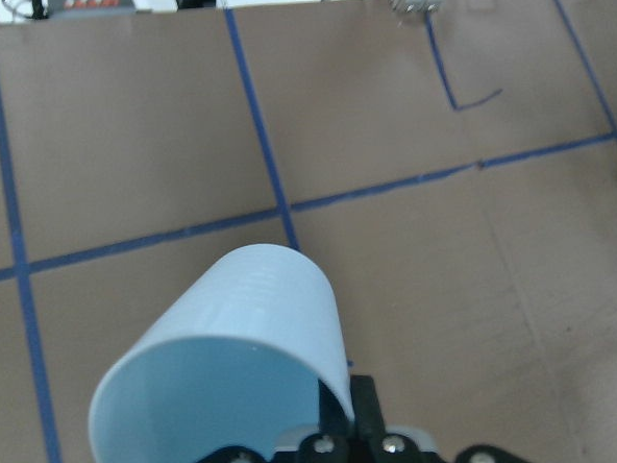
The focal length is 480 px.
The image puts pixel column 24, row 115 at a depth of 17.8 inches.
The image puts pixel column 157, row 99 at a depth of 19.4 inches.
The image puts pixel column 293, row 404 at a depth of 7.0 inches.
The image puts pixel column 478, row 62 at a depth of 24.6 inches.
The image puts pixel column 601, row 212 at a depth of 24.1 inches.
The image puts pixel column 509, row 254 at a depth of 21.8 inches.
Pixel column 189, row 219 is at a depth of 18.4 inches.
